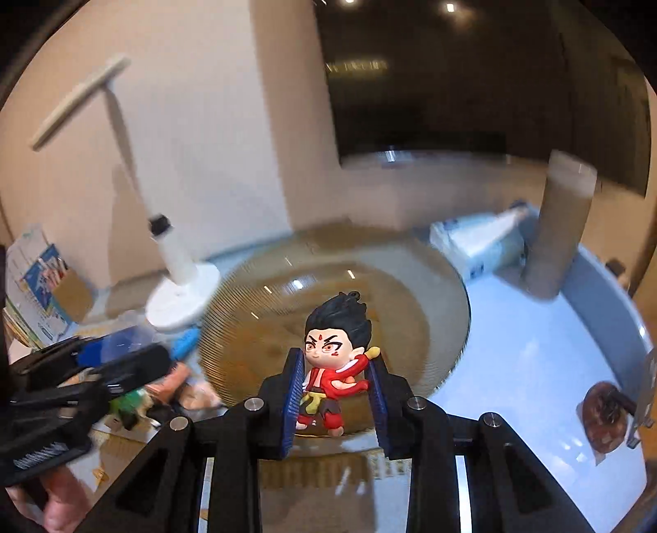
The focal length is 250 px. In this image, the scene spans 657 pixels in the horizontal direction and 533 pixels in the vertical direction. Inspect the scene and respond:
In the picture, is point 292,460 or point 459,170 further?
point 459,170

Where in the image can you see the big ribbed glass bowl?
(411, 288)

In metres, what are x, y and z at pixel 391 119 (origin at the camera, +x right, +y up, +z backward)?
(0.069, 0.197, -0.239)

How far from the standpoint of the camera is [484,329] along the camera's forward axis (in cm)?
26.5

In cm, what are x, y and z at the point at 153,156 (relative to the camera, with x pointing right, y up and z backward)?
(-30.6, 22.9, -30.9)

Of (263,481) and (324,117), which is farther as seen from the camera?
(324,117)

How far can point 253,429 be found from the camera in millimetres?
67

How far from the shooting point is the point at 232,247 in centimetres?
45.0

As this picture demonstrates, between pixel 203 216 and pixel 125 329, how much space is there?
264mm

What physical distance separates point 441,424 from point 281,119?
0.399 m

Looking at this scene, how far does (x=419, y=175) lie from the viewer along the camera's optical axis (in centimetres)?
38.5

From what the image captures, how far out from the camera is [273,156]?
13.76 inches

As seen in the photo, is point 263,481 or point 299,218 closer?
point 263,481

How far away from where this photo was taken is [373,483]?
0.166m

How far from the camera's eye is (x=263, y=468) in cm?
18.6

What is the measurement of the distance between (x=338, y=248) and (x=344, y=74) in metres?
0.220

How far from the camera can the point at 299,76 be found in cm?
26.7

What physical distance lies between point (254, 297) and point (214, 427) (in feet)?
0.826
